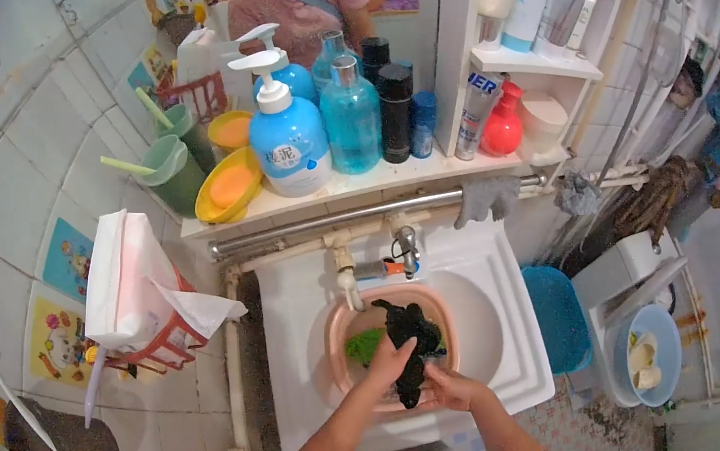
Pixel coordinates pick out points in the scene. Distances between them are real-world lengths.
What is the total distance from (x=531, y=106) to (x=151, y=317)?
19.95 inches

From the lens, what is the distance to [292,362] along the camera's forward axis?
58.6cm

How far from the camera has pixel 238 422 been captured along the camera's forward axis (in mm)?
428

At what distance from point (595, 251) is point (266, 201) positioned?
3.763ft

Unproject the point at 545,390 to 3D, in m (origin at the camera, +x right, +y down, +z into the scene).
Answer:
(0.414, 0.346, 0.508)

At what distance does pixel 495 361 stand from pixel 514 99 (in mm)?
524

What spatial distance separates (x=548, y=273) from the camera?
1055mm

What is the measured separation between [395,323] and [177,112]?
48.2cm

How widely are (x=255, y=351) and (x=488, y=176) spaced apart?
553 millimetres

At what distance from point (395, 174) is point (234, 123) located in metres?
0.268

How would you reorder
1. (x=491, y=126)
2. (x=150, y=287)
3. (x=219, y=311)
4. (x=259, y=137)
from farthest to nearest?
1. (x=491, y=126)
2. (x=259, y=137)
3. (x=219, y=311)
4. (x=150, y=287)

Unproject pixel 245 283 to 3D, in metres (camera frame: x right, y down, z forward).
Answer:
(-0.243, 0.119, 0.612)

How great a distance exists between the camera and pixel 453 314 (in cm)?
64.1

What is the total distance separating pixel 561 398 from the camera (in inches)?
40.84

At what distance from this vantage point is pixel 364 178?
406 millimetres

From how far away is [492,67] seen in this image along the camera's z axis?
261mm

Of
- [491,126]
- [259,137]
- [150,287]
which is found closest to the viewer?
[150,287]

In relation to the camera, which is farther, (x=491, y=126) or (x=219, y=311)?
(x=491, y=126)

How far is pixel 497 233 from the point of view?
2.253ft

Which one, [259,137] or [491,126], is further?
[491,126]

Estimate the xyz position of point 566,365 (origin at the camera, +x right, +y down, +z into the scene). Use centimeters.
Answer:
(94.7, 59.6, 104.3)

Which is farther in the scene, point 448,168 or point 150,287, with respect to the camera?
point 448,168

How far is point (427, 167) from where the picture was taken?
412 millimetres
